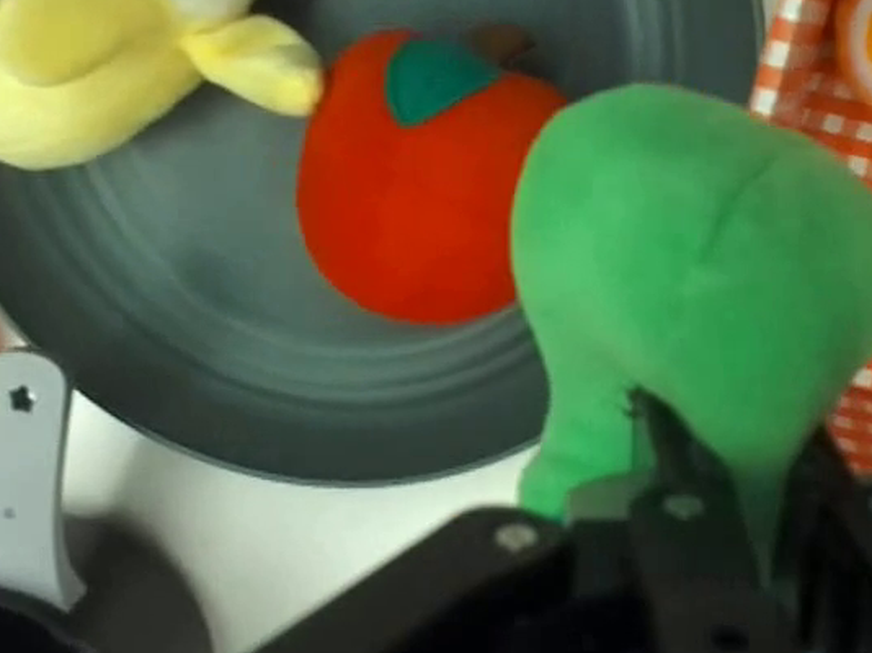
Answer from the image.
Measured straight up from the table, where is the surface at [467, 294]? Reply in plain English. The surface at [467, 294] is 0.072 m above the table.
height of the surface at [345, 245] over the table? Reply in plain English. Measured up from the table, the surface at [345, 245] is at 0.074 m.
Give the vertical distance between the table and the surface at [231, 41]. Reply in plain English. Relative to the table, the height of the surface at [231, 41] is 0.053 m.
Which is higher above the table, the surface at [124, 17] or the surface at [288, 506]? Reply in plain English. The one that's higher is the surface at [124, 17].
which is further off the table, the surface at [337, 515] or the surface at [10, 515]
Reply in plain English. Of the surface at [337, 515] and the surface at [10, 515], the surface at [10, 515] is higher.
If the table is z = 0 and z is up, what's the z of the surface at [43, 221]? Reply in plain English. Relative to the table, the height of the surface at [43, 221] is 0.016 m.
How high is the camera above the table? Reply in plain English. The camera is 0.381 m above the table.
